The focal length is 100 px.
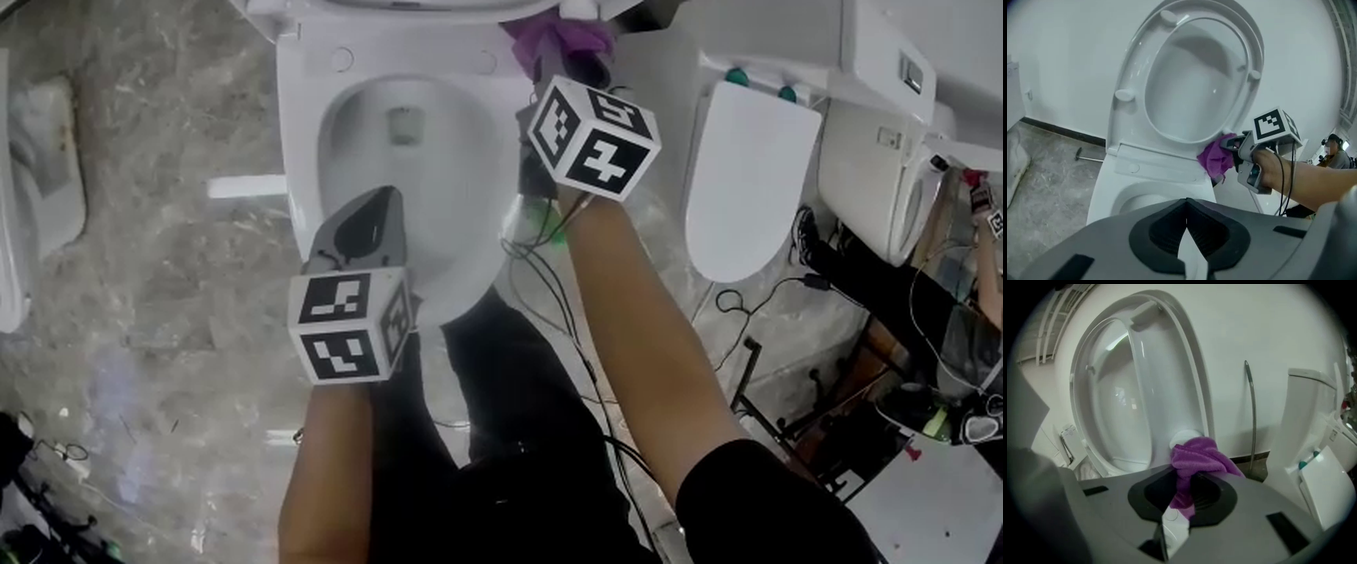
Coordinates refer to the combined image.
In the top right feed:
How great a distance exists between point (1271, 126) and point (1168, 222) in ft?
0.684

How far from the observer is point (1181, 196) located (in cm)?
27.9

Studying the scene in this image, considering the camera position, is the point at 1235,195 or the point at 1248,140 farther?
the point at 1235,195

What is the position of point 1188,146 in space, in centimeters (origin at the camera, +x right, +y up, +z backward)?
(2.0, -2.3, -33.7)

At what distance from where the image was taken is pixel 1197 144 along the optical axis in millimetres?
334

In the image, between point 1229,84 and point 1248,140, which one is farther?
point 1229,84

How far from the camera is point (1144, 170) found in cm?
28.1

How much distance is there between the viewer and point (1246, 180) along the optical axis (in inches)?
6.76

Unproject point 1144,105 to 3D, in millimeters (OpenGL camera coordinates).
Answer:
(-90, 83, -225)

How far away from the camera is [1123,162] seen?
265 millimetres

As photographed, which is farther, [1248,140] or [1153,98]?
[1153,98]

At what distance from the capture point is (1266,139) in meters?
0.144

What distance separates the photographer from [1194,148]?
347mm

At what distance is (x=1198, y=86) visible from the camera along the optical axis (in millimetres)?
281

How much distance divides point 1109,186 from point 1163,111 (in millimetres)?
258

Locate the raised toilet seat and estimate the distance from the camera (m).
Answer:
(1134, 73), 0.200 m

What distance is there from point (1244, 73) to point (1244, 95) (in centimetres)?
6.9

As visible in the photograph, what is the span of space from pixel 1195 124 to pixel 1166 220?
30.9cm
